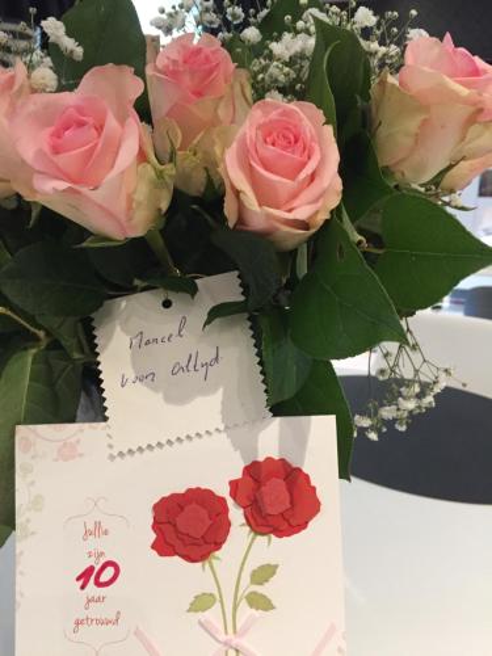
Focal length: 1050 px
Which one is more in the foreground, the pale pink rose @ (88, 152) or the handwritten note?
the pale pink rose
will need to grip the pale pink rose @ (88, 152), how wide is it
approx. 5.9 cm
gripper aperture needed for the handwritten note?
approx. 6.9 cm
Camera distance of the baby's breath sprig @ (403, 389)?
approx. 52.1 cm
